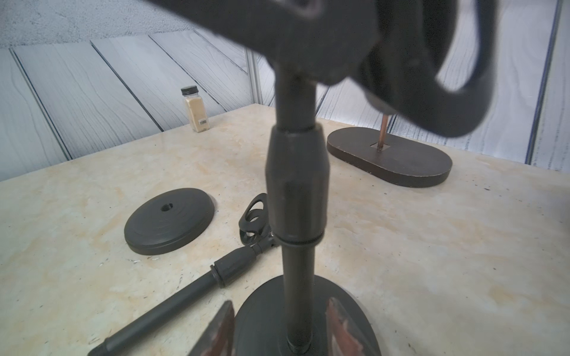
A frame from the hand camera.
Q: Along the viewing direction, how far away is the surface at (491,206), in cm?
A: ~24.9 cm
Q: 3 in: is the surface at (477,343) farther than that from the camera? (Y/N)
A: Y
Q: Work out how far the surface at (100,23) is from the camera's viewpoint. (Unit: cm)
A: ~46.0 cm
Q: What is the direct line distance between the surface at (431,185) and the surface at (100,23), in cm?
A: ~74.3 cm
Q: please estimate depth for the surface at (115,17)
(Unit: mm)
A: ~472 mm
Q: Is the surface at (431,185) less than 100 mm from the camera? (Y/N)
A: N
